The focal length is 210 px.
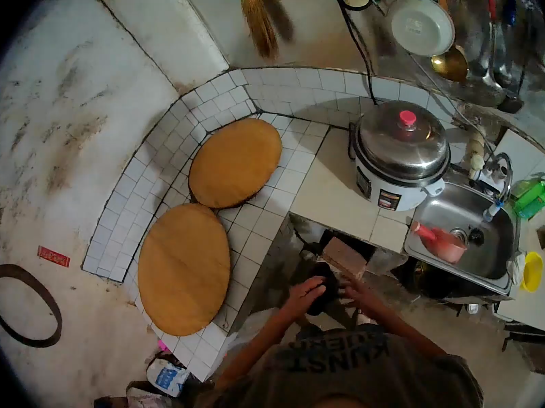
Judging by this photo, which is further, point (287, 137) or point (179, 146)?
point (179, 146)

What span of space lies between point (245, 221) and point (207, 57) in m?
0.796

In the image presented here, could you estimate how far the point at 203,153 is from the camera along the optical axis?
1.054 metres

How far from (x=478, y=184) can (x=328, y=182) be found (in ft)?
2.084

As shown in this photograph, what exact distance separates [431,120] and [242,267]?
0.794m

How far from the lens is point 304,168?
846 mm

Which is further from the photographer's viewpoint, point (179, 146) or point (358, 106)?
point (179, 146)

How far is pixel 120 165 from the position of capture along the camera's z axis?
33.28 inches

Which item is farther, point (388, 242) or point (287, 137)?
point (287, 137)

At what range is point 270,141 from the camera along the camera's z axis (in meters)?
0.921

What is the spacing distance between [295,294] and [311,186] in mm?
462

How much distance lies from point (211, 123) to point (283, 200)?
0.694 metres

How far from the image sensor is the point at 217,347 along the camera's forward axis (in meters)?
0.658

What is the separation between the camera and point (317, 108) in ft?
2.736

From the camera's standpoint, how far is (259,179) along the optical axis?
872 millimetres

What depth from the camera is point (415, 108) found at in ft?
1.443

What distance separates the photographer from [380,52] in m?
0.437

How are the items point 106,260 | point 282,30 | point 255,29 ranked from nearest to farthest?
1. point 255,29
2. point 282,30
3. point 106,260

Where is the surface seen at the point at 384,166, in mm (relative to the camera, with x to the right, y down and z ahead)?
(290, -98, 486)

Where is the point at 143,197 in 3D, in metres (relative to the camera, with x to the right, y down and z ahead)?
(-0.716, -0.035, 1.007)

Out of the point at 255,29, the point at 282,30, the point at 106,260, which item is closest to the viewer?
the point at 255,29

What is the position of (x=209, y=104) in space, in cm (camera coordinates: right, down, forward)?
(-35.6, -54.5, 102.9)

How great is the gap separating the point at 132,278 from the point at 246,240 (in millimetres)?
847
